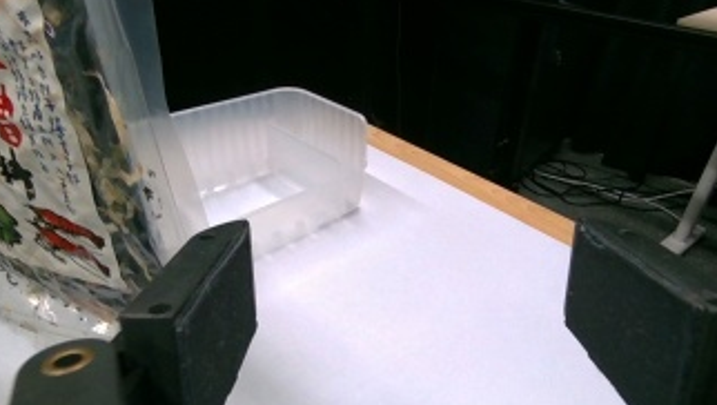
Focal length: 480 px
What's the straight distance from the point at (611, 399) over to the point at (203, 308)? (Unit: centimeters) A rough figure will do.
~32 cm

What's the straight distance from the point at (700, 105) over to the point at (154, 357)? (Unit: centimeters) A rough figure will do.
~219 cm

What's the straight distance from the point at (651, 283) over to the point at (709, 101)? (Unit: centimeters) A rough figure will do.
~213 cm

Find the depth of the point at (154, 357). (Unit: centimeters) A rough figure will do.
~7 cm

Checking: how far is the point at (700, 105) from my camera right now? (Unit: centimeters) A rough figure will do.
~178 cm

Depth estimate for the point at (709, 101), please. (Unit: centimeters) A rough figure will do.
~176 cm

